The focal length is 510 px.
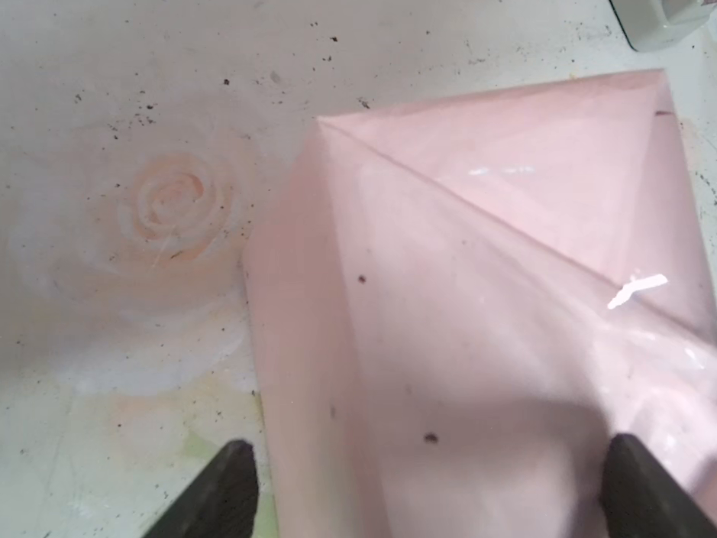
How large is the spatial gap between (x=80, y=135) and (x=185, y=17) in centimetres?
5.9

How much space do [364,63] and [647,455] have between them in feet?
0.628

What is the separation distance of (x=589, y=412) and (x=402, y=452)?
0.116ft

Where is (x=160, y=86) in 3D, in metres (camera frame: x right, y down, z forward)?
(-0.075, -0.067, 0.204)

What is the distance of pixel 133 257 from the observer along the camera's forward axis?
0.198 metres

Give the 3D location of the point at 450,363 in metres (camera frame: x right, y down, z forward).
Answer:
(0.015, 0.014, 0.087)

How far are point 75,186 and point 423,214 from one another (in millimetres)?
154

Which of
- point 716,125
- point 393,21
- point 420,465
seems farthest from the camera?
point 716,125

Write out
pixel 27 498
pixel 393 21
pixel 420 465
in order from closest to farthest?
1. pixel 420 465
2. pixel 27 498
3. pixel 393 21

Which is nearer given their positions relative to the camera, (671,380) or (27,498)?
(671,380)

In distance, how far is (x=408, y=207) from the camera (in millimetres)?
86

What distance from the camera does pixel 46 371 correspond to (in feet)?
0.619

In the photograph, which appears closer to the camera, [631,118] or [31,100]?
[631,118]

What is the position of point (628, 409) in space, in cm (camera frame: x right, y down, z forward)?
(5.0, 2.4, 9.4)

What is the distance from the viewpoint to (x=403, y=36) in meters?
0.236

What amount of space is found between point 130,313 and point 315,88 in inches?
4.23

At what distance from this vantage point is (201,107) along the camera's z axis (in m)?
0.208

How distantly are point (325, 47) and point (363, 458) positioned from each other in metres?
0.183

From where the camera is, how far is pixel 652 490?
7.9 centimetres

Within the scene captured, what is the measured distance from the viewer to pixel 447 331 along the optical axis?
0.087 meters

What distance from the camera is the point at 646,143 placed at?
0.317 ft

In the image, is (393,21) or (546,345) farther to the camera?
(393,21)

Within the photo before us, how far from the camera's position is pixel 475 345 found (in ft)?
0.288
